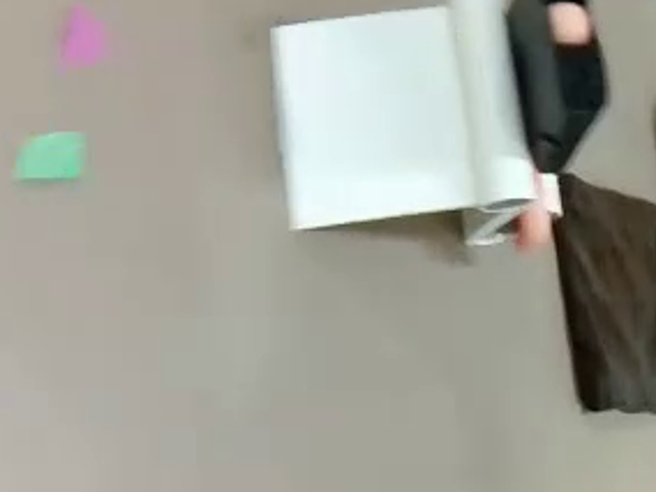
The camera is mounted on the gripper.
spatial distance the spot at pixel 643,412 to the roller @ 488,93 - 0.323 m.
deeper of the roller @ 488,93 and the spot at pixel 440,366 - The spot at pixel 440,366.
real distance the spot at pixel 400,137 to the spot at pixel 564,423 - 0.231 m.
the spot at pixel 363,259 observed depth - 0.418 m.
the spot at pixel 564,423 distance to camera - 0.507 m.
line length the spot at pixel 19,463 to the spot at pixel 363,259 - 0.202 m.
